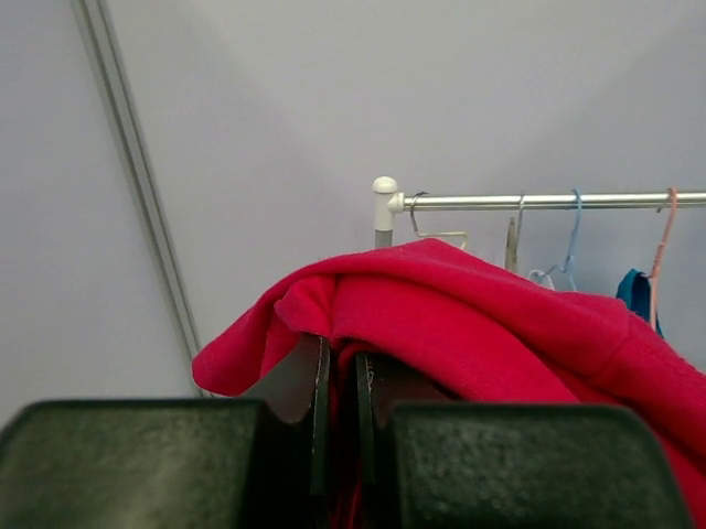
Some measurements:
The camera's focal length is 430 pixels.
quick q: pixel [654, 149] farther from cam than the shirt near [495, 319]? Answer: Yes
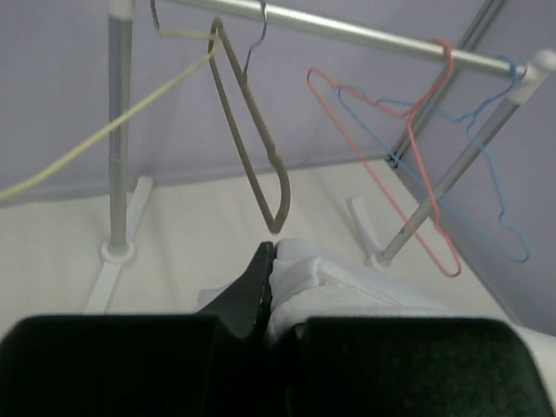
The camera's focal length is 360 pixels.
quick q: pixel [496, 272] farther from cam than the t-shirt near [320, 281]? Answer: Yes
